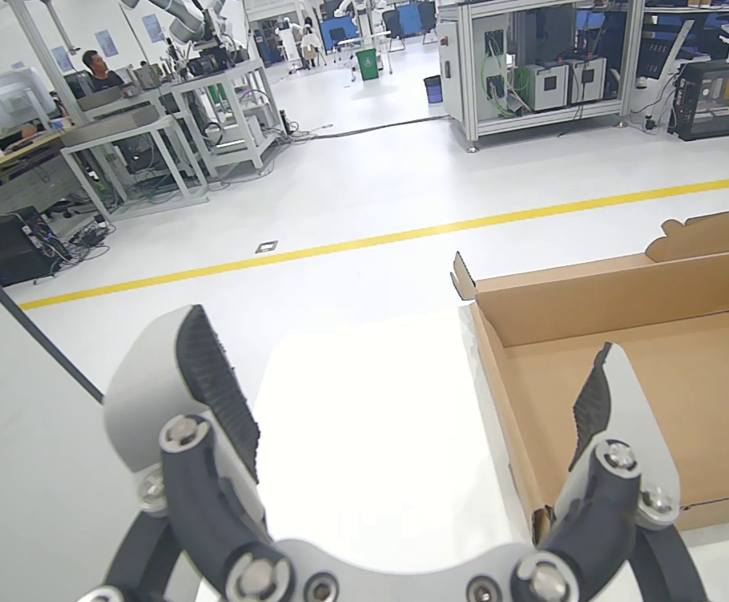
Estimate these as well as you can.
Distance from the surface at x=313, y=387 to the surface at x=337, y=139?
3.89 m
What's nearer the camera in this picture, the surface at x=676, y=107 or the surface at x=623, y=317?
the surface at x=623, y=317
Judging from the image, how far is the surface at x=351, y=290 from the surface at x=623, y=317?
1.49 m
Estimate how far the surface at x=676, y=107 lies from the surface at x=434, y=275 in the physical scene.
2.26 m
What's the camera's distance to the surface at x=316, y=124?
4.46 m
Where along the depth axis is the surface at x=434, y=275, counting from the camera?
1.78 m
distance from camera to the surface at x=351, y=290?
1.83 m
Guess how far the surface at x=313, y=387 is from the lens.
0.42 m
